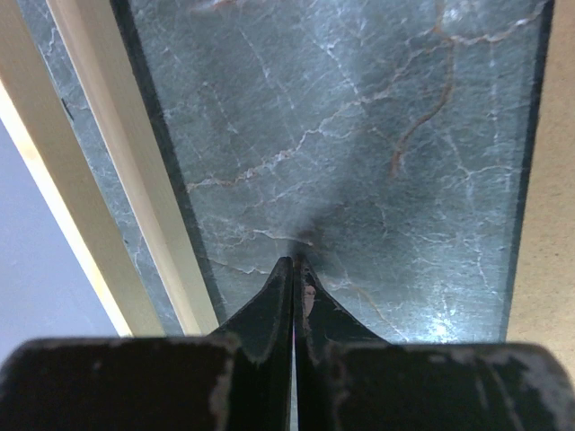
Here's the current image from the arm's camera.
- how far left or right do the fingers have to go to be in line with the wooden stick at 84,18
Use cm. Leave out the unit. Use signs: + is right.
= -6.3
- Along the gripper's axis, how far is the wooden stick at 84,18 ahead of the jaws? Use cm. Leave out the unit.
= 4.1
